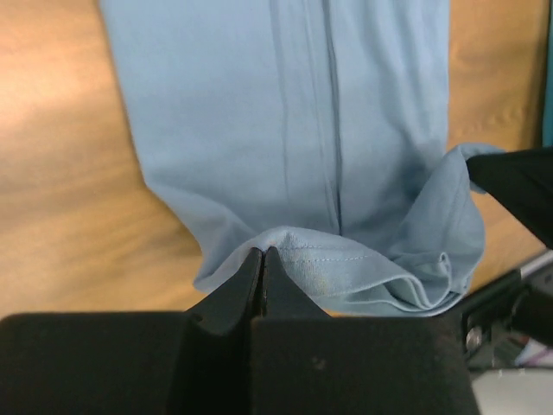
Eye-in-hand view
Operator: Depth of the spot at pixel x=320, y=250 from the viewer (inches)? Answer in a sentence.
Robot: Its depth is about 6.5 inches.
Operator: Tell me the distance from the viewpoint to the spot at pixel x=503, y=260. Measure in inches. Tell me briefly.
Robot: Estimated at 15.8 inches.
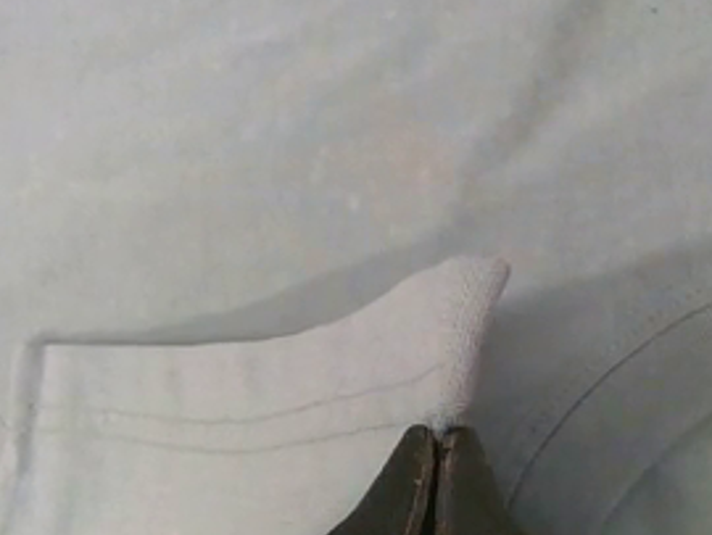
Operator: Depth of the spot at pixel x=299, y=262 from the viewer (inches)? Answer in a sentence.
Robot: Its depth is about 10.0 inches.
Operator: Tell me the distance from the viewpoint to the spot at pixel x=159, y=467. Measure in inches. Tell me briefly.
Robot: Estimated at 10.7 inches.
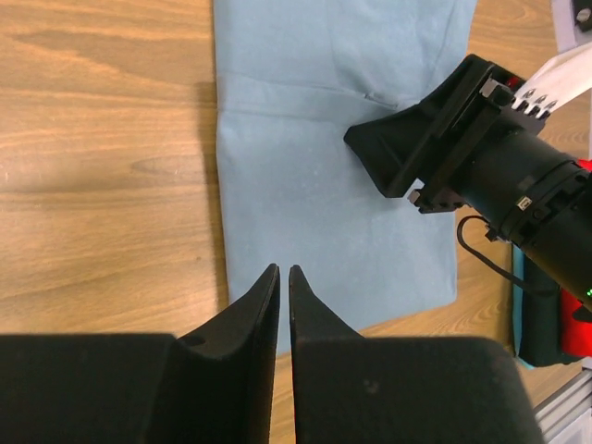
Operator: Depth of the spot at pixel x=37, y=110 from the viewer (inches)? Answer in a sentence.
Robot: Its depth is about 8.0 inches.
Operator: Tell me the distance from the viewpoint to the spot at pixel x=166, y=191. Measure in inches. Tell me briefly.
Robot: Estimated at 9.6 inches.
